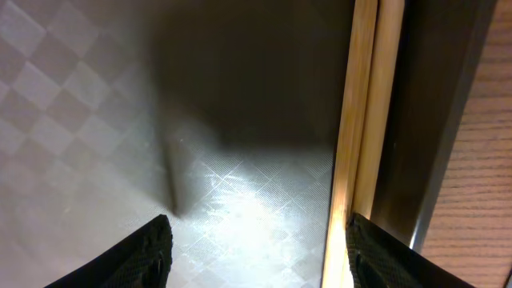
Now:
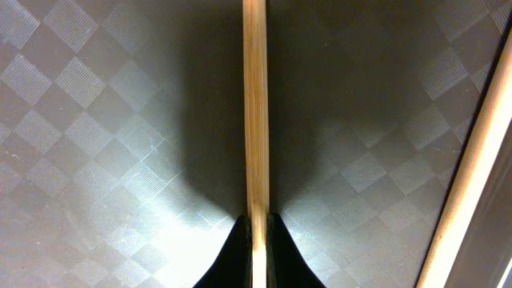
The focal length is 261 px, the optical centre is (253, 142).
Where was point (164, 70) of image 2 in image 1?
[75, 121]
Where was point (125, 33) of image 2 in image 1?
[35, 92]
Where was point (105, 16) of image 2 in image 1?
[14, 78]
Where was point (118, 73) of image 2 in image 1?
[35, 125]
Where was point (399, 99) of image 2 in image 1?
[291, 134]
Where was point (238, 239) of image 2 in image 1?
on the gripper
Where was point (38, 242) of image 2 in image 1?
out of view
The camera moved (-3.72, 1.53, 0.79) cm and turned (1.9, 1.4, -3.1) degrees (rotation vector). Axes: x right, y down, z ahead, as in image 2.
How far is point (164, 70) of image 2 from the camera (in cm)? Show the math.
Same point in image 1: (75, 121)
Lens distortion: small
With the camera's turn undone = (75, 121) rotated by (-1.9, -1.4, 3.1) degrees = (67, 120)
Disparity in x = 67 − 164 = -97 px
Pixels from centre = 67 − 253 = -186 px
Depth = (focal length × move right − pixels from centre × move ahead) / disparity = (261 × (-3.72) − (-186) × 0.79) / (-97) = (-970.92 − (-146.94)) / (-97) = -823.98 / (-97) = 8.5 cm
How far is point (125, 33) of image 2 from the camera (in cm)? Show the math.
Same point in image 1: (35, 92)
Lens distortion: small
With the camera's turn undone = (35, 92) rotated by (-1.9, -1.4, 3.1) degrees = (28, 88)
Disparity in x = 28 − 125 = -97 px
Pixels from centre = 28 − 253 = -225 px
Depth = (focal length × move right − pixels from centre × move ahead) / disparity = (261 × (-3.72) − (-225) × 0.79) / (-97) = (-970.92 − (-177.75)) / (-97) = -793.17 / (-97) = 8.2 cm
